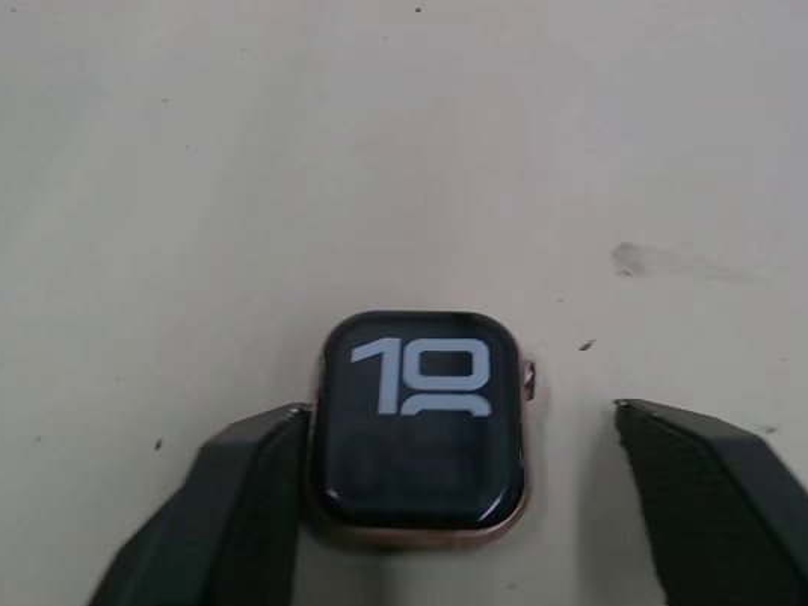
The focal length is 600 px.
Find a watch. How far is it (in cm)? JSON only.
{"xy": [419, 461], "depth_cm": 9.1}
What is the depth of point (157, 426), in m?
0.11
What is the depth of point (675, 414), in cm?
9.3
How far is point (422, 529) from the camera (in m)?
0.09
